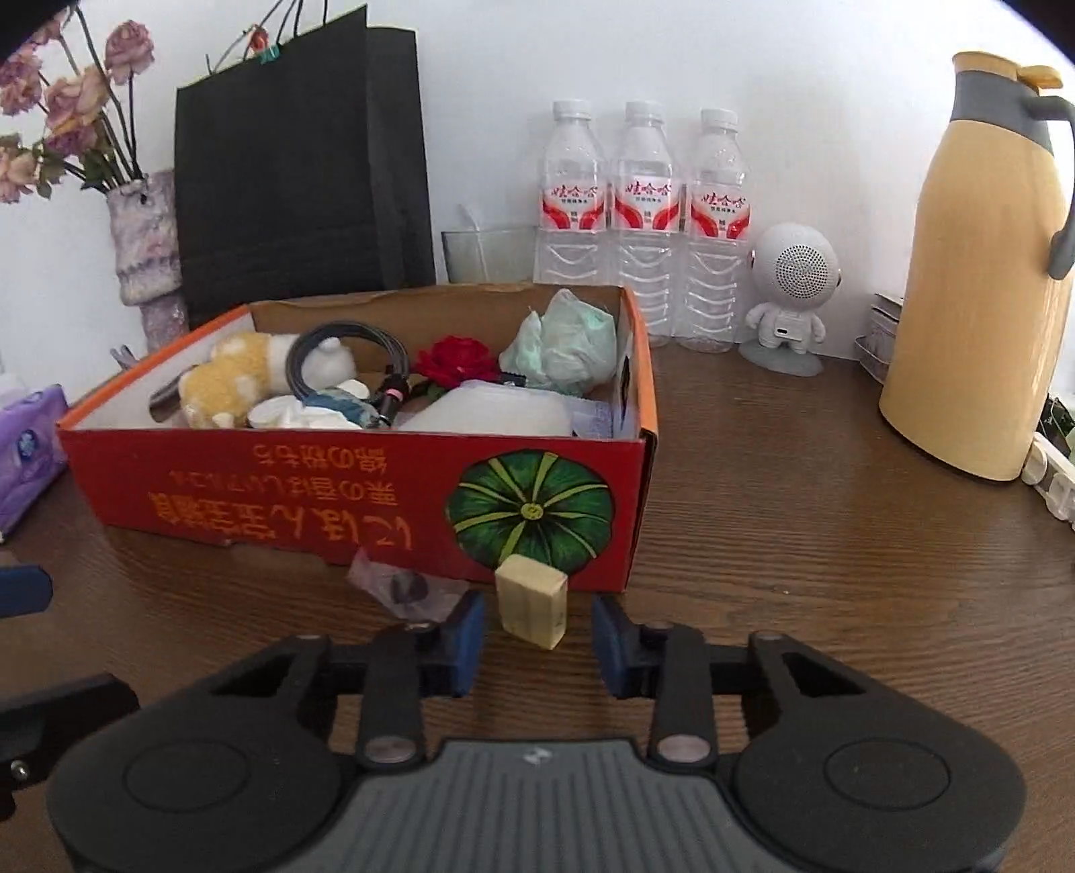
Prompt: Which is farther away in this picture, the black paper bag at (300, 156) or the red cardboard box at (442, 504)? Reply in plain English.
Response: As for the black paper bag at (300, 156) and the red cardboard box at (442, 504), the farther away is the black paper bag.

Prompt: Could you tell me the width of the small cream block at (531, 589)? Reply in plain English.
Response: Edge to edge, the small cream block at (531, 589) spans 1.0 inches.

Prompt: What is the depth value of the small cream block at (531, 589)? Reply in plain English.
Response: The small cream block at (531, 589) has a depth from the camera of 6.2 inches.

